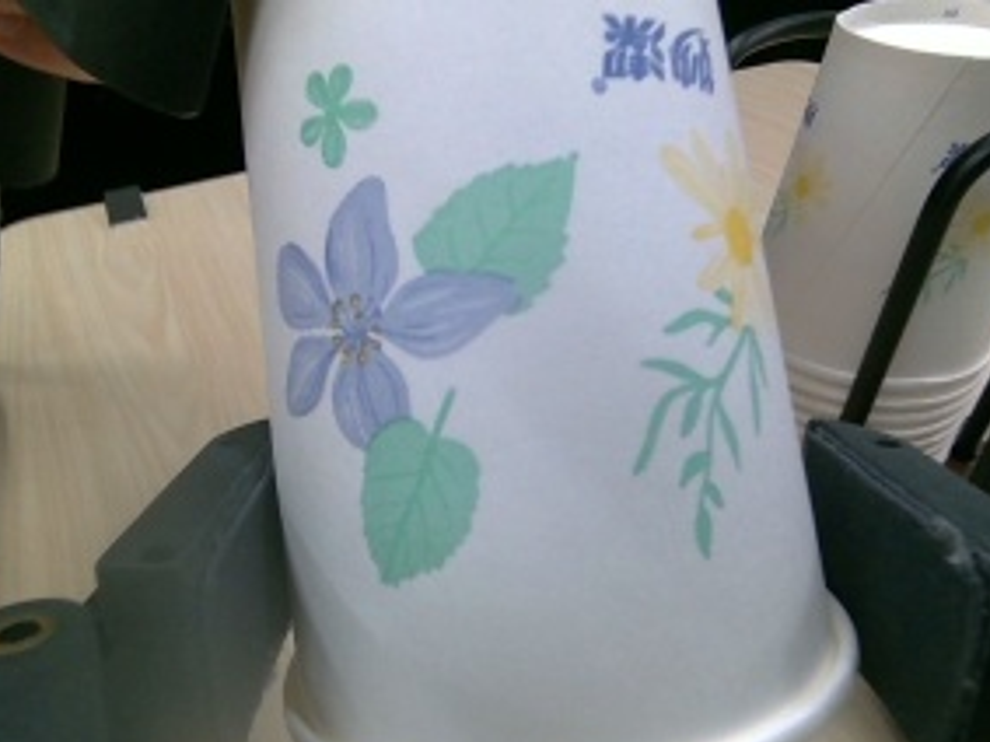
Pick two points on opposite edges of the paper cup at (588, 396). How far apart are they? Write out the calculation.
Physical size ≈ 5.3 cm
Endpoints: (271, 419), (784, 383)
Size in pixels = √((784 − 271)² + (419 − 383)²) = 514 px
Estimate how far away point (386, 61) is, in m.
0.068
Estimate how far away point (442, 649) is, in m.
0.070
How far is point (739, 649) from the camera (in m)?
0.072
